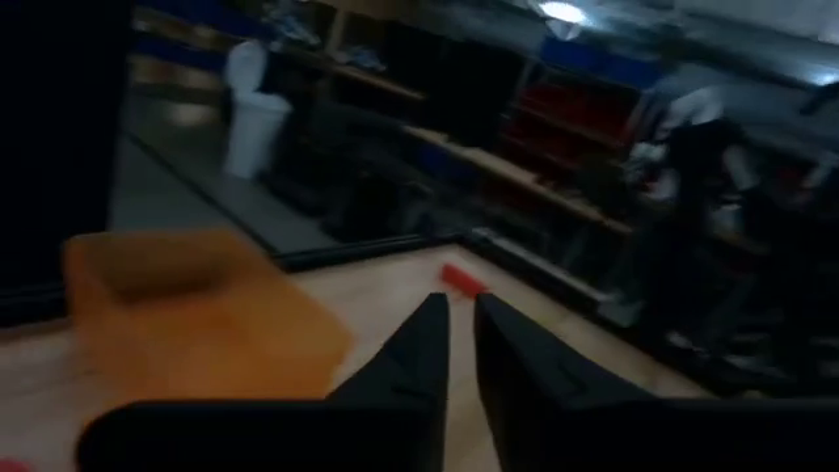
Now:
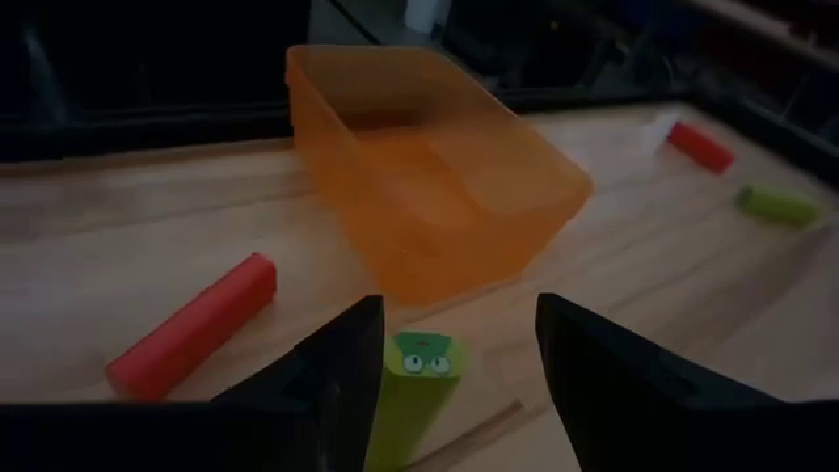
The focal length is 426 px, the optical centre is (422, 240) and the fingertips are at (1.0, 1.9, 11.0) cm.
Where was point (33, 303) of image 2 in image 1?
out of view
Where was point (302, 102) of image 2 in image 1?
[83, 288]
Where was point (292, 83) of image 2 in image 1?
[70, 271]
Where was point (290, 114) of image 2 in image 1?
[67, 299]
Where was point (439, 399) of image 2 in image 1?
out of view
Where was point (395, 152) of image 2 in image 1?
[187, 318]
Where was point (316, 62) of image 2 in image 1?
[97, 249]
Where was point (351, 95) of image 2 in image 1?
[142, 271]
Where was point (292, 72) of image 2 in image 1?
[70, 262]
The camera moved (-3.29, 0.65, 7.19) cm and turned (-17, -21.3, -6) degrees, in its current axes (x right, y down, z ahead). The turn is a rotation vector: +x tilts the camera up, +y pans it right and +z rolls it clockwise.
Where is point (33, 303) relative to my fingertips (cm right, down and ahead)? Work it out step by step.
Match in image 1: out of view, so can't triangulate
Depth ≈ 18.5 cm
Right of the camera ≈ -17.1 cm
Down from the camera ≈ 2.8 cm
Offset = (right, down, depth) − fingertips = (-17.1, 2.8, 18.5) − (1.0, 1.9, 11.0) = (-18.1, 0.9, 7.5) cm
Would the fingertips close on that exact spot? no
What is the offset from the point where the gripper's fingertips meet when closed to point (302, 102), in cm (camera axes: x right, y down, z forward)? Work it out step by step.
Match in image 1: (83, 288)
Lens distortion: small
Corrected for the turn = (83, 288) rotated by (17, 21.3, 6) degrees = (290, 140)
Parallax in y = 140 − 102 = 38 px
Pixels from centre = 140 − 240 = -100 px
Depth = (focal length × move down − pixels from centre × move ahead) ÷ parallax = (426 × 0.65 − (-100) × 7.19) ÷ 38 = (276.9 − (-719)) ÷ 38 = 995.9 ÷ 38 = 26.2 cm
Right of the camera = (x − centre x) × depth ÷ focal length = (302 − 422) × 26.2 ÷ 426 = -7.4 cm
Down from the camera = (y − centre y) × depth ÷ focal length = (102 − 240) × 26.2 ÷ 426 = -8.5 cm
Offset = (right, down, depth) − fingertips = (-7.4, -8.5, 26.2) − (1.0, 1.9, 11.0) = (-8.4, -10.4, 15.2) cm
Would the fingertips close on that exact spot? no
